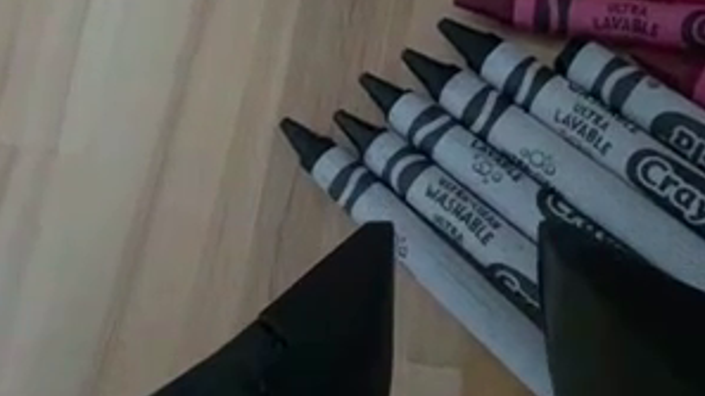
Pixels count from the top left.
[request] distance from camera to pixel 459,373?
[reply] 5.3 in.
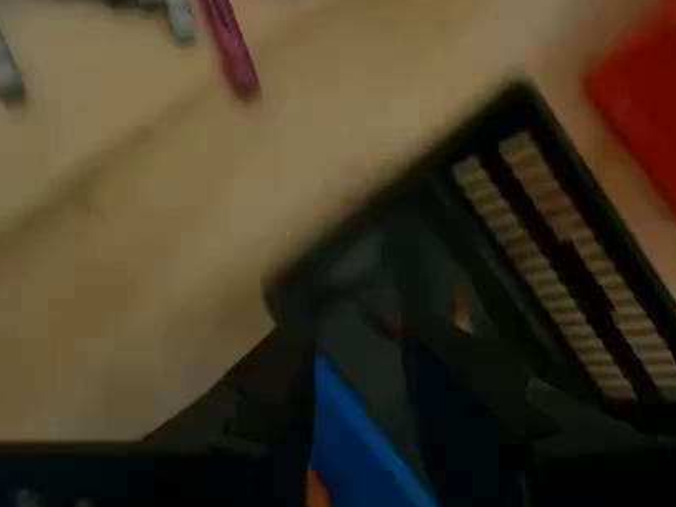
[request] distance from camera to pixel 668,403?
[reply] 8.2 in.
